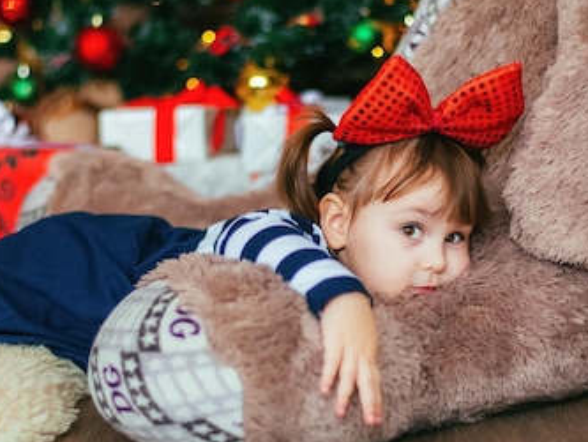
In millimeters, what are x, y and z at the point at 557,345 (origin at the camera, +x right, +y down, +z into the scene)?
(279, 132, 1084)

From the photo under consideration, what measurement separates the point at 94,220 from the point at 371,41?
108 centimetres

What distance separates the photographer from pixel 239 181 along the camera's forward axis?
202 centimetres

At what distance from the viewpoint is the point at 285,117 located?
201 centimetres

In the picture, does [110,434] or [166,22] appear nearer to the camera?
[110,434]

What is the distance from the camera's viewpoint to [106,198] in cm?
167

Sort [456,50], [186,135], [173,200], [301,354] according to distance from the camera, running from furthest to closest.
[186,135]
[173,200]
[456,50]
[301,354]

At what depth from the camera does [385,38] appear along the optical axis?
89.0 inches

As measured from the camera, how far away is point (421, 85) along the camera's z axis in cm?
109

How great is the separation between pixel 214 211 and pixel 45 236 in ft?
1.46

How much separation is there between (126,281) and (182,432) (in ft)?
1.01

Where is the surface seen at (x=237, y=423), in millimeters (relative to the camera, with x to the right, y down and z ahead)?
(-51, 184, 931)

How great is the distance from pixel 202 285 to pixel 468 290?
301mm

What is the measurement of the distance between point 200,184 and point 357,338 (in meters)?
1.06

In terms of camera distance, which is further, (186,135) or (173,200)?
(186,135)

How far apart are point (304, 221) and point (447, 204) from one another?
0.53 ft

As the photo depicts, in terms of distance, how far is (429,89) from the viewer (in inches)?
55.0

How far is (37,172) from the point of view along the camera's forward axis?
6.05 ft

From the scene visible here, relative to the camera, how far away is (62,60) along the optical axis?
2461 mm

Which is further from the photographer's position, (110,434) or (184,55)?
(184,55)

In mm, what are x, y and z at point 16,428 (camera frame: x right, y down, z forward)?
(-282, 211, 1044)

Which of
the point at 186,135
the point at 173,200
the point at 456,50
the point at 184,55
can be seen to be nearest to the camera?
the point at 456,50

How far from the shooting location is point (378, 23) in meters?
2.25
